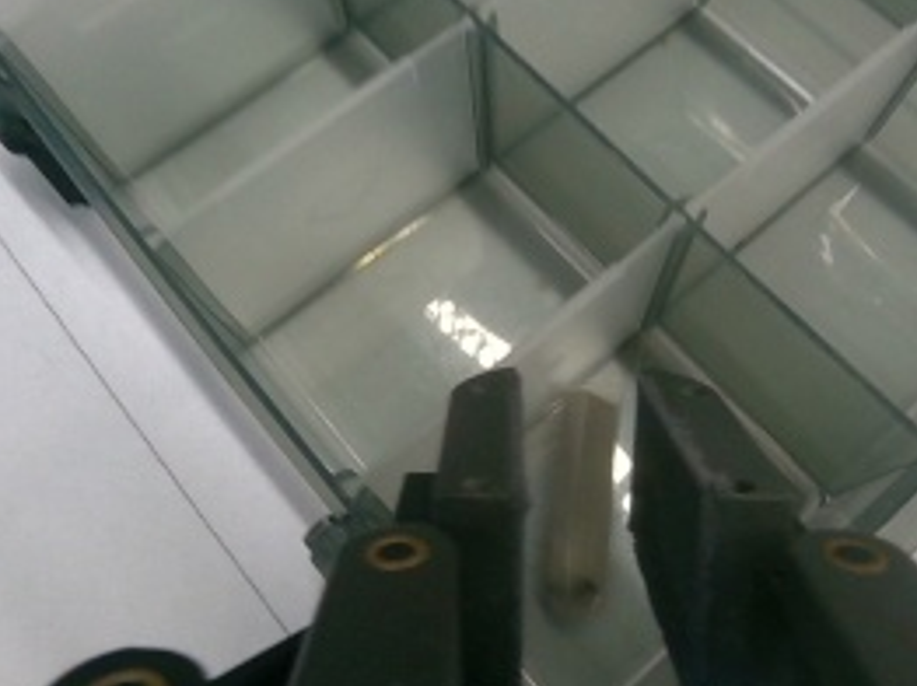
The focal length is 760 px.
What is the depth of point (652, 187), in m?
0.114
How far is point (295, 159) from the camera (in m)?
0.118
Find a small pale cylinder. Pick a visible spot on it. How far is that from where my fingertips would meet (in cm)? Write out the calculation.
Where the fingertips would meet: at (569, 442), depth ≈ 11.2 cm
Small pale cylinder: at (575, 505), depth ≈ 12.2 cm
Forward = object depth − fingertip depth = 12.2 − 11.2 = 1.0 cm
Right of the fingertips ≈ 0.2 cm
Down from the fingertips ≈ 1.1 cm
Straight-line distance = √(forward² + right² + down²) = √(1.0² + 0.2² + 1.1²) = 1.5 cm
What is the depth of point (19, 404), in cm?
14.8
